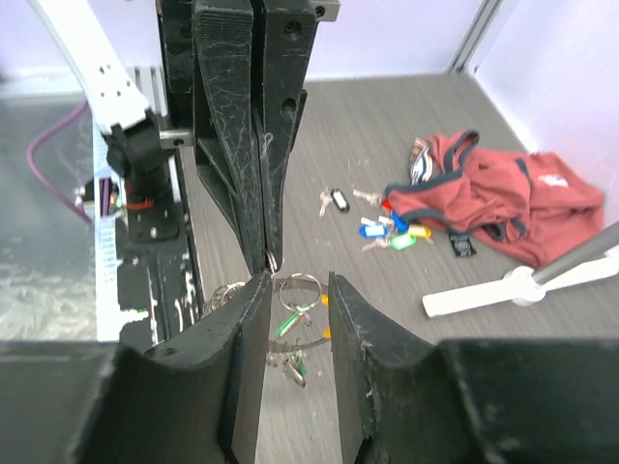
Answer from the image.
Input: Say which is nearer to the lens: pixel (131, 189) or pixel (227, 144). Tell me briefly.
Output: Pixel (227, 144) is closest.
Input: Tell me how far into the scene pixel (270, 125) sits, measured from the camera. Tell me briefly.
Output: Its depth is about 172 mm.
Input: How far off is pixel (131, 189) from pixel (374, 98)? Tell me briefly.
Output: Estimated: 536 mm.
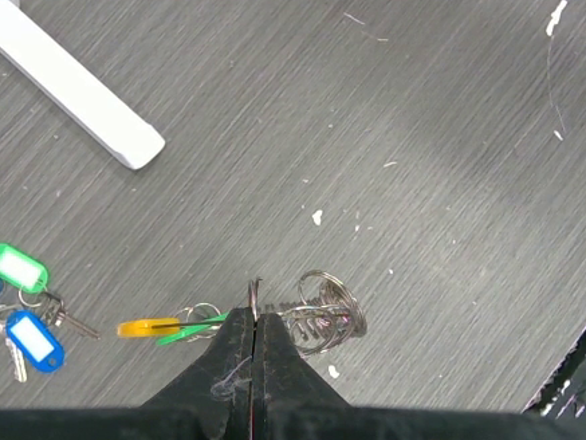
Input: Tell me how far into the scene pixel (284, 106) sits, measured from the camera. Tell me briefly.
Output: Its depth is about 388 mm.
Input: How far off is the green tag located at (193, 332) from pixel (543, 400)? Tell me briefly.
Output: Estimated: 241 mm.
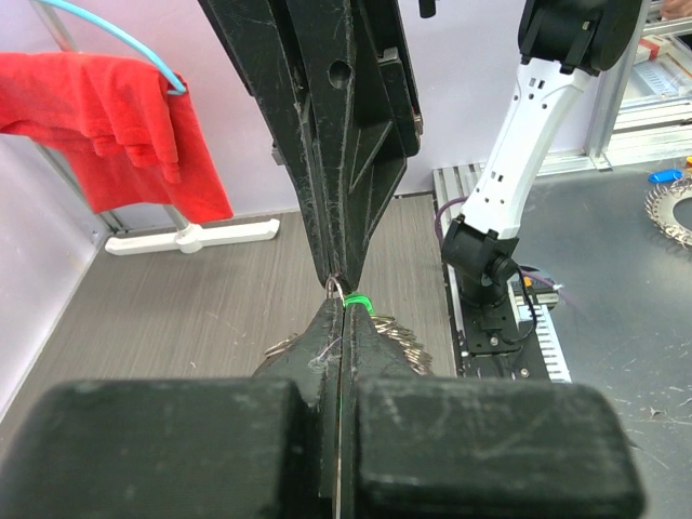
Input: Tell me how far into the scene pixel (403, 369) sits, measured from the camera. Tell me briefly.
Output: Its depth is about 87 mm.
Input: How far off is the red cloth located at (119, 130) from pixel (439, 191)? Tell me briefly.
Output: Estimated: 531 mm.
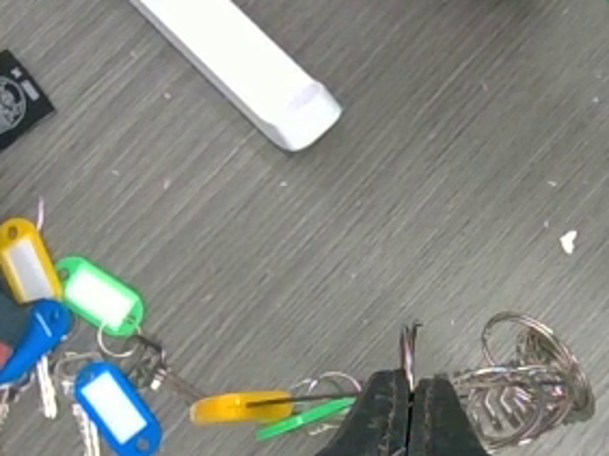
Input: Tell me how far into the scene the yellow tag located at (238, 407) sits, measured from the camera. Tell me briefly.
Output: Its depth is about 371 mm.
Input: How far off is pixel (115, 266) from the yellow tag located at (238, 407)? Tell me briefly.
Output: Estimated: 86 mm.
